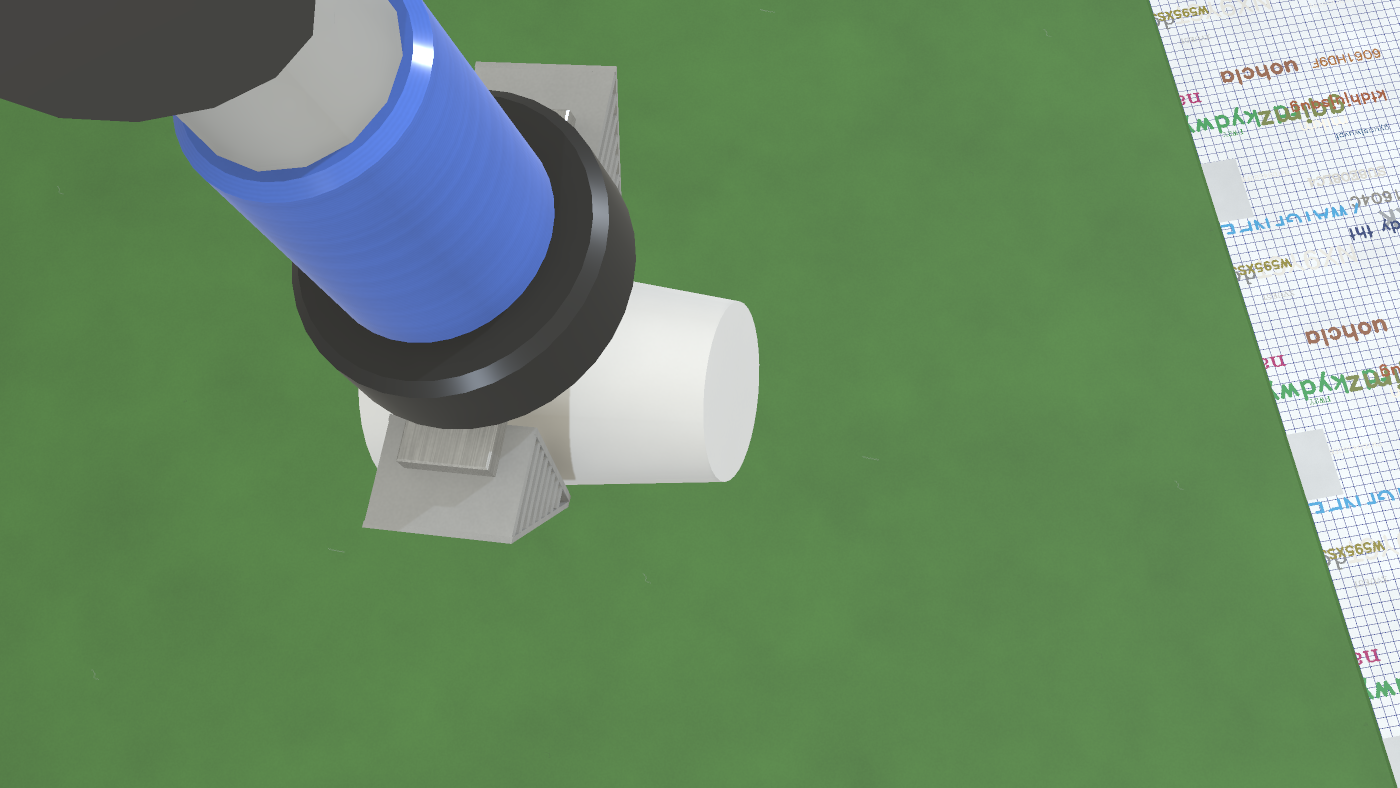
Q1. How far does the surface at column 420, row 311 lie from the point of view of this shot?
A1. The camera is 46.3 centimetres from the surface at column 420, row 311.

Q2. Checking: how far is the surface at column 606, row 219 from my camera right now?
A2. It's roughly 48.3 centimetres from the lens.

Q3. How much distance separates the camera from the surface at column 638, row 411?
A3. 54.1 centimetres from the camera.

Q4. Need to know if the surface at column 409, row 302 is further from the camera than the surface at column 877, row 616. Write 1 for yes and 0 for no.
A4. 0

Q5. The surface at column 877, row 616 and the surface at column 638, row 411: distance?
A5. About 31.0 centimetres, straight-line.

Q6. Looking at this photo, what's the depth of the surface at column 1162, row 581?
A6. The camera is 83.3 centimetres from the surface at column 1162, row 581.

Q7. Could you tell me how far apart the surface at column 656, row 715 and the surface at column 1162, row 581 really are?
A7. The distance is about 20.5 centimetres.

